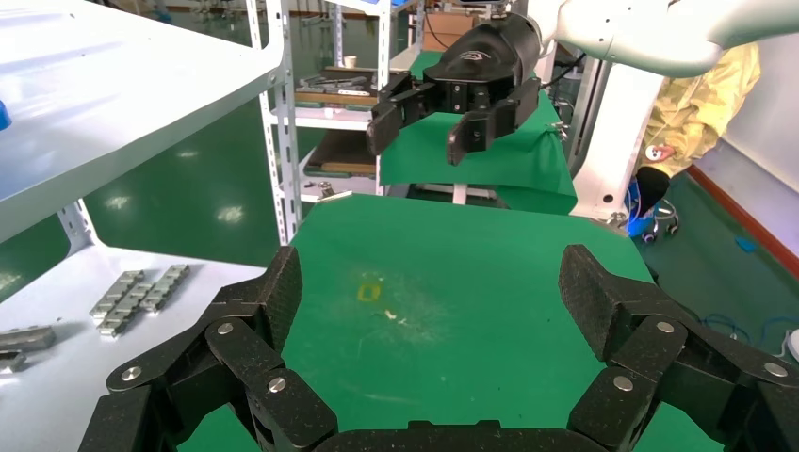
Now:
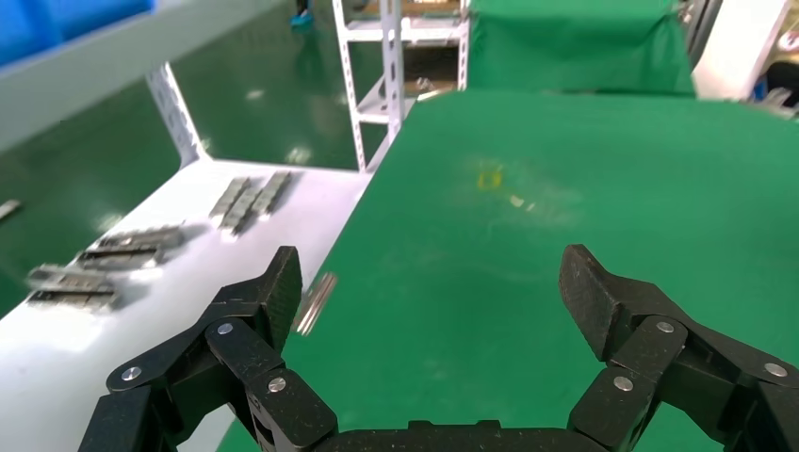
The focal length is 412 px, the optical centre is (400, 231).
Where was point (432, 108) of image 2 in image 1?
[329, 213]
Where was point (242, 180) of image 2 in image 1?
[134, 273]
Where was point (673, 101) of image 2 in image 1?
[539, 215]
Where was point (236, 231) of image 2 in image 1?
[118, 330]
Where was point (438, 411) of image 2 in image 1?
out of view
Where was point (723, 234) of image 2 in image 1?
[563, 349]
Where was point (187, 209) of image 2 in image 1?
[65, 306]
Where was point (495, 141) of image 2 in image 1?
[381, 250]
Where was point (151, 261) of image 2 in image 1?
[8, 367]
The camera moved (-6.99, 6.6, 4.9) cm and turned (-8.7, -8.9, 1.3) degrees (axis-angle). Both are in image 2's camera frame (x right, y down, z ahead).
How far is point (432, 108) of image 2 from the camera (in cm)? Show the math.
Match in image 1: (329, 213)
Lens distortion: small
With the camera's turn undone = (329, 213) rotated by (8.7, 8.9, -1.3) degrees = (392, 151)
Disparity in y = 151 - 108 = 43 px
Pixels from centre = 151 - 231 = -80 px
Depth = (focal length * move down - pixels from centre * move ahead) / disparity = (412 * 6.6 - (-80) * 4.9) / 43 = (2719.2 - (-392)) / 43 = 3111.2 / 43 = 72.4 cm
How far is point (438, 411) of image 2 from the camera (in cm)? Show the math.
Match in image 1: out of view, so can't triangulate
Depth ≈ 32.7 cm
